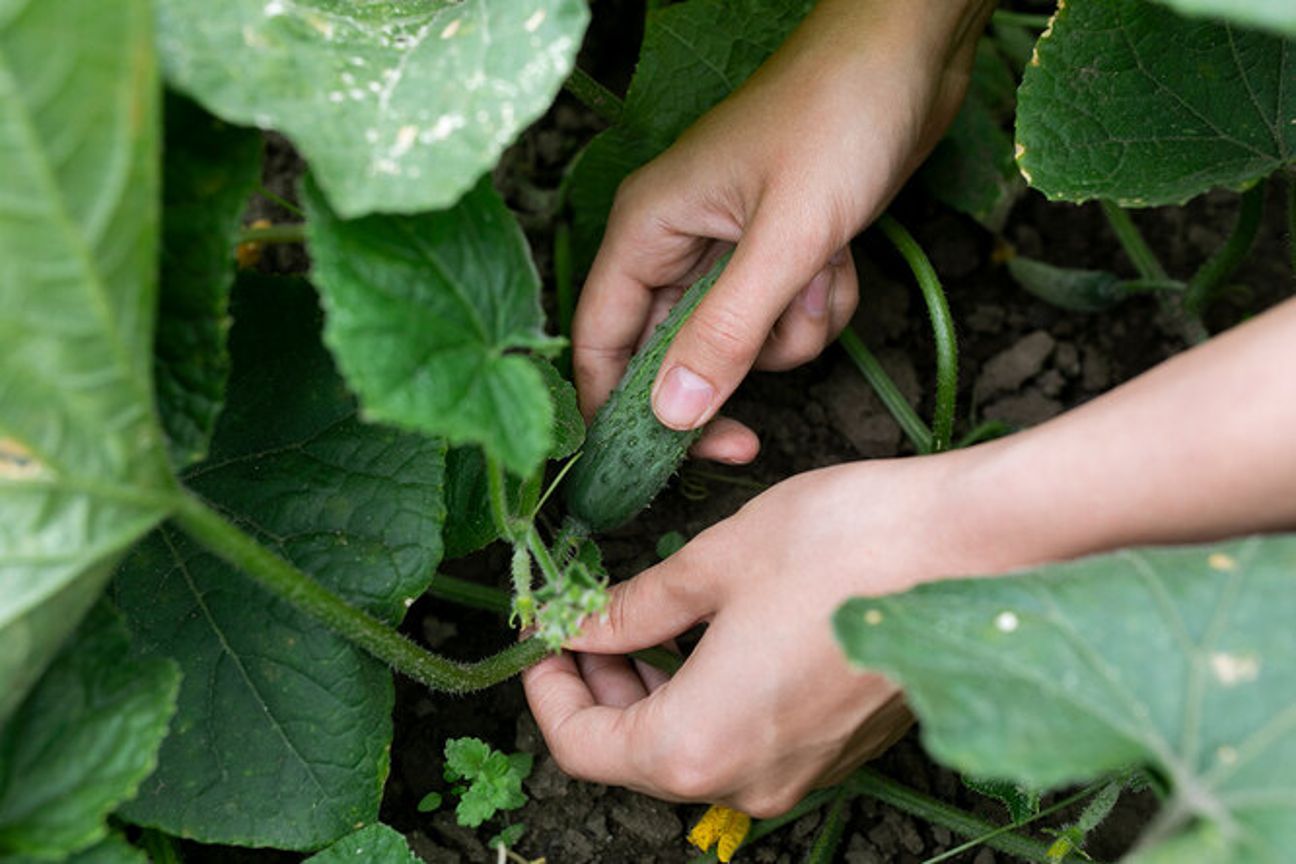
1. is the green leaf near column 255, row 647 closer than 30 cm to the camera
no
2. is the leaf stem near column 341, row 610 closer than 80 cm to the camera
yes
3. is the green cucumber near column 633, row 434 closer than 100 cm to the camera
yes
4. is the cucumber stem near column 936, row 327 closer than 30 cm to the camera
no
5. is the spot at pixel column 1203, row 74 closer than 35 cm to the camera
no
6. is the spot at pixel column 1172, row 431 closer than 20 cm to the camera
no
